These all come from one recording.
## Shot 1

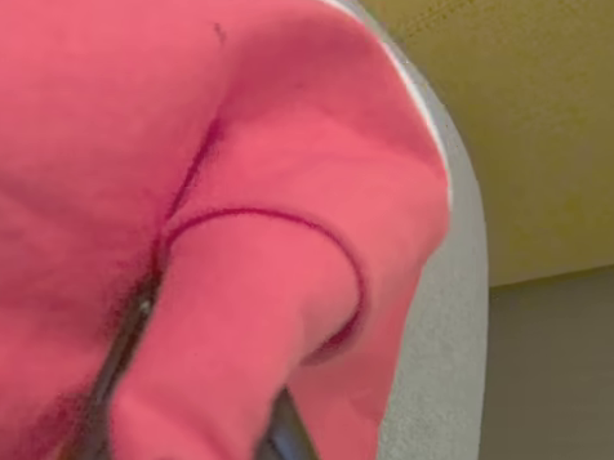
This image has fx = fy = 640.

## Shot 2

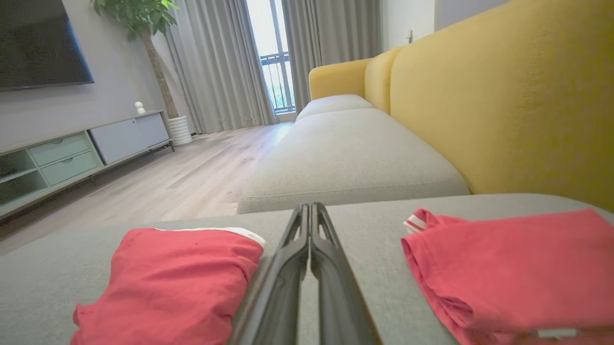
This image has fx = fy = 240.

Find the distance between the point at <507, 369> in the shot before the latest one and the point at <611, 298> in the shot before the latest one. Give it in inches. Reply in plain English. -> Straight-line distance, the point at <507, 369> in the shot before the latest one to the point at <611, 298> in the shot before the latest one: 4.0 inches.
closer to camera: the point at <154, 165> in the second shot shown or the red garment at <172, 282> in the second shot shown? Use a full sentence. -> Looking at the point at <154, 165> in the second shot shown and the red garment at <172, 282> in the second shot shown, what sits nearer the lens is the red garment at <172, 282> in the second shot shown.
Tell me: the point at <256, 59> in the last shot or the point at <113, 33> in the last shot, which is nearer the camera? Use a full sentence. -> Of the point at <113, 33> in the last shot and the point at <256, 59> in the last shot, the one nearer the lens is the point at <113, 33> in the last shot.
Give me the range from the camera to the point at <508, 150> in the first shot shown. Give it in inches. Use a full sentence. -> The camera is separated from the point at <508, 150> in the first shot shown by 18.0 inches.
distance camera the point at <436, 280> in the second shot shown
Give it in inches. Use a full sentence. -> The camera's distance to the point at <436, 280> in the second shot shown comes out to 8.0 inches.
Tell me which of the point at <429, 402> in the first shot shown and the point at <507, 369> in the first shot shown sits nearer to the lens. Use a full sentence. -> Of the two, the point at <429, 402> in the first shot shown and the point at <507, 369> in the first shot shown, the one nearest the camera is the point at <429, 402> in the first shot shown.
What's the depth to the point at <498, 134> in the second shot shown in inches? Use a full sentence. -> The point at <498, 134> in the second shot shown appears at a camera distance of 17.8 inches.
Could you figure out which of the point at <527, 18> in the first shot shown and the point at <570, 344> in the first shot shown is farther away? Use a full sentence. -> Comparing how far the point at <527, 18> in the first shot shown and the point at <570, 344> in the first shot shown are from the camera, the farther is the point at <570, 344> in the first shot shown.
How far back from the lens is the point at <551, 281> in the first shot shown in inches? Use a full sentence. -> Relative to the camera, the point at <551, 281> in the first shot shown sits at a depth of 23.6 inches.
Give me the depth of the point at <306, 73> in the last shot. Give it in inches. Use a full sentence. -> Measured from the camera, the point at <306, 73> in the last shot is 130.9 inches away.
